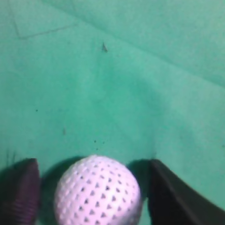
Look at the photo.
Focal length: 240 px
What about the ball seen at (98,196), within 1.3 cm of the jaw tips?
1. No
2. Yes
1
